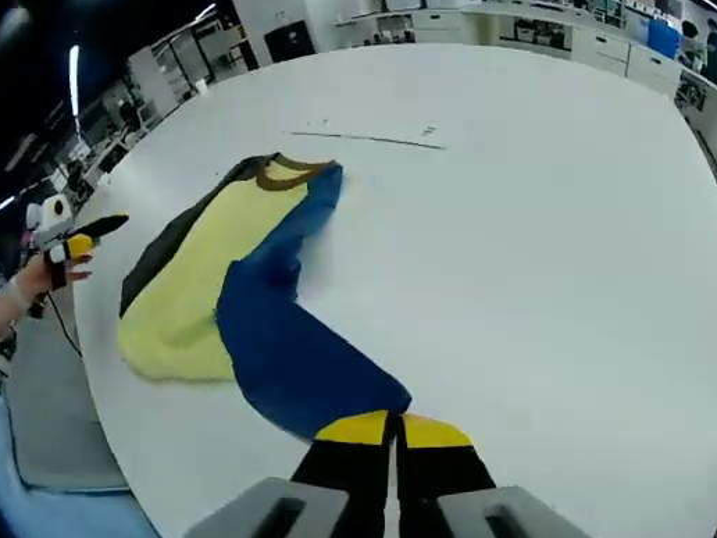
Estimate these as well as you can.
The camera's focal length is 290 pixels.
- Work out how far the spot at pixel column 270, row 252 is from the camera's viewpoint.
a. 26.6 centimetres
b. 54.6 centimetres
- a
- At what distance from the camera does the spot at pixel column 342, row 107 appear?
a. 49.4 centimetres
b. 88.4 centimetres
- a
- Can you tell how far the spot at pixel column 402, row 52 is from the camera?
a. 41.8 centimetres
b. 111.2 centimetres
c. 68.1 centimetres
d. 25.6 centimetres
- c
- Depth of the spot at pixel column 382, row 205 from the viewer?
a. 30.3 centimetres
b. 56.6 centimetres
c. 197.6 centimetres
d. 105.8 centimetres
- a
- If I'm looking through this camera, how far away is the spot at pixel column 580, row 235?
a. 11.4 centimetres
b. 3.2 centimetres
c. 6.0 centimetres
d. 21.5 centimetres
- d
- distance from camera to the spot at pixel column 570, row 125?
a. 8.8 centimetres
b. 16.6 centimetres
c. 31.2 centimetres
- c
